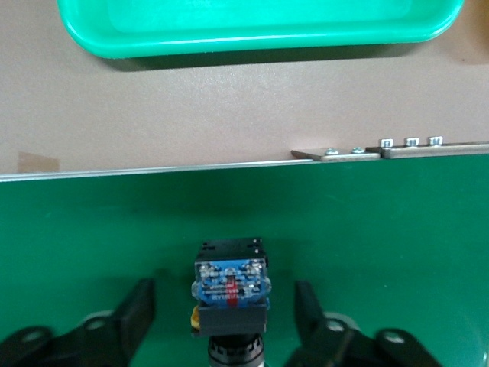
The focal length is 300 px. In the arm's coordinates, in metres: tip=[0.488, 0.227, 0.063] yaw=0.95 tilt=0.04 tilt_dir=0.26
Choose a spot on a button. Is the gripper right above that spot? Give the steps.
Button: pixel (229, 293)
Spot straight below the gripper: (227, 292)
Offset right in the image ≈ 0.002 m
Offset up in the image ≈ 0.019 m
Image right, in the arm's axes = (cos(yaw), sin(yaw)) = (cos(0.95), sin(0.95)) = (0.582, 0.813)
Image up, in the arm's axes = (-sin(yaw), cos(yaw)) = (-0.813, 0.582)
Move = offset right × image right + offset up × image up = 0.002 × (0.582, 0.813) + 0.019 × (-0.813, 0.582) = (-0.014, 0.013) m
New position = tip + move = (0.488, 0.227) + (-0.014, 0.013) = (0.474, 0.240) m
Distance to move = √((-0.014)² + 0.013²) = 0.019 m
Lined up (within 0.02 m)? 0.019 < 0.02, so yes
